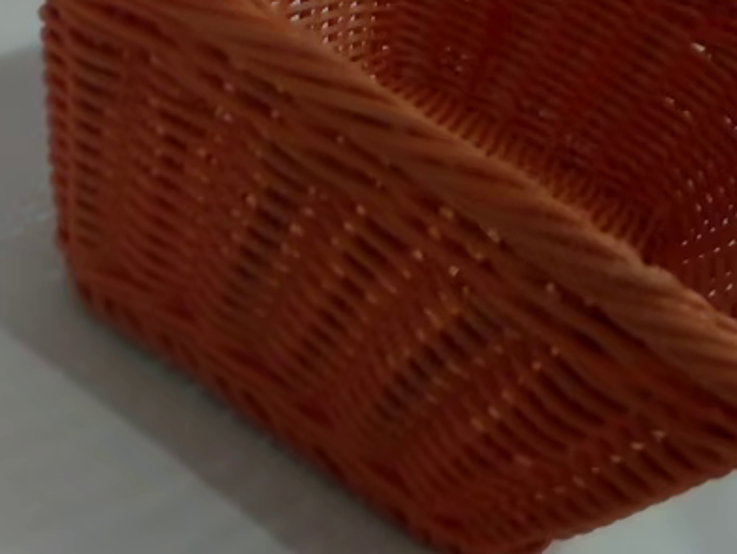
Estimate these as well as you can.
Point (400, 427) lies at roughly 24.4 centimeters from the camera.
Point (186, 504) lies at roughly 25.1 centimeters from the camera.
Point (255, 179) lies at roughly 22.3 centimeters from the camera.
